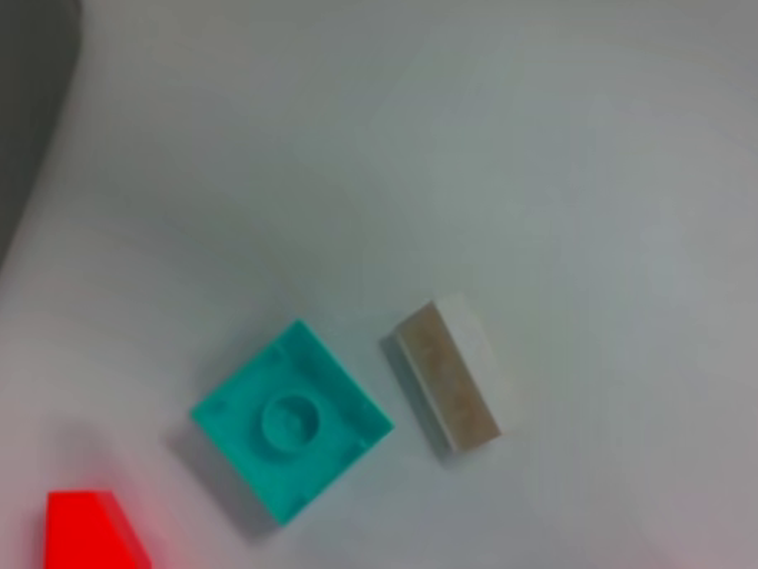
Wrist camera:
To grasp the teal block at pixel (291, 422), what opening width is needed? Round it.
3 centimeters
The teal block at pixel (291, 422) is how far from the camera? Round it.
19 centimeters
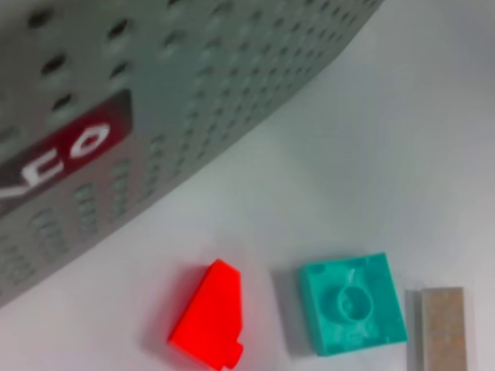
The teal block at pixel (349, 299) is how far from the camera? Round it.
20 centimeters
